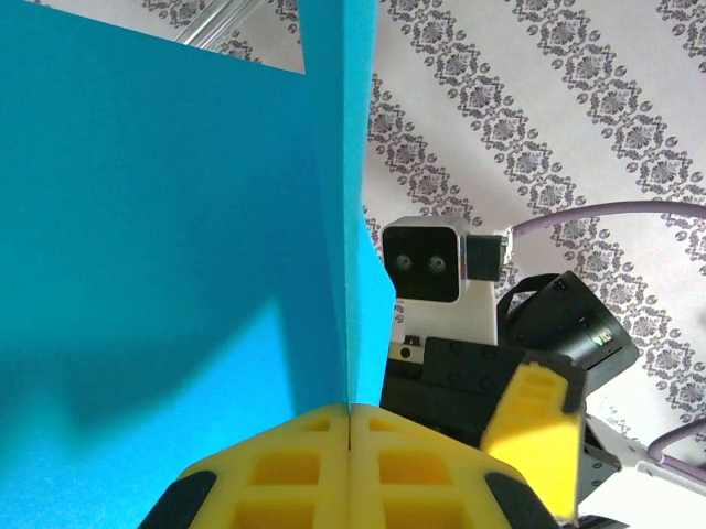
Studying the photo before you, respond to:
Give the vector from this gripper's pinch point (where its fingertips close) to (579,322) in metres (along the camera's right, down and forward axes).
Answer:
(0.138, -0.002, 0.163)

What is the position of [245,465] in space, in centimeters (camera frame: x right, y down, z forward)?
(-1.5, 3.0, 6.7)

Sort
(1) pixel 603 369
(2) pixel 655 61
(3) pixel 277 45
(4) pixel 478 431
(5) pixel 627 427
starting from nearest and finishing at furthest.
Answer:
(4) pixel 478 431, (1) pixel 603 369, (2) pixel 655 61, (5) pixel 627 427, (3) pixel 277 45

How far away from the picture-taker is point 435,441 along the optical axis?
2.91 inches

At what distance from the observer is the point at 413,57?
2.129ft

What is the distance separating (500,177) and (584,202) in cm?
12.1

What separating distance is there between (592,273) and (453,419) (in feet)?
1.591

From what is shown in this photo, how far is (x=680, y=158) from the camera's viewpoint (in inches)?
22.52

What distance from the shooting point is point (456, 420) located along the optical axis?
212mm

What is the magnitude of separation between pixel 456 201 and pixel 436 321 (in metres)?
0.460

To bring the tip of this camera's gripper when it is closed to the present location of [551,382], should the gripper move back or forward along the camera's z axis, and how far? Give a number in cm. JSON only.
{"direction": "forward", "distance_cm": 7.6}

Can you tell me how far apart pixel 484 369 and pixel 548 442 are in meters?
0.069

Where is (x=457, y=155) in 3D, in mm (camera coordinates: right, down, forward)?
(168, -169, 653)

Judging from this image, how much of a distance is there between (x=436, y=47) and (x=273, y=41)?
263 millimetres

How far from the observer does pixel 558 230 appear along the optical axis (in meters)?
0.604

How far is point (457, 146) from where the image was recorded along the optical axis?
25.64 inches

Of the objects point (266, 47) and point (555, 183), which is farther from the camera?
point (266, 47)

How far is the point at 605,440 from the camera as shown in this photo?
1.109 ft

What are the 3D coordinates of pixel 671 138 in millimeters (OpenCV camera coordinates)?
(433, -173, 571)

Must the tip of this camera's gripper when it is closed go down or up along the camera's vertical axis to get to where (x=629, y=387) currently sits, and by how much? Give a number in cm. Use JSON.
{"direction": "down", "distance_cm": 13.3}

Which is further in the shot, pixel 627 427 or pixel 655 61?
pixel 627 427

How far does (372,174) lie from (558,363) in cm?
54.3

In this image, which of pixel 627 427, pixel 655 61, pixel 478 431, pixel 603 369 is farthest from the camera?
pixel 627 427

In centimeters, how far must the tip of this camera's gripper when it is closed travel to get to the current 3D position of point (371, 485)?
3.3

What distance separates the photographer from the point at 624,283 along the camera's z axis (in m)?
0.587

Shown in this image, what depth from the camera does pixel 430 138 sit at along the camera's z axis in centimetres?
65.9

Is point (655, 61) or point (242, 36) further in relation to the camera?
point (242, 36)
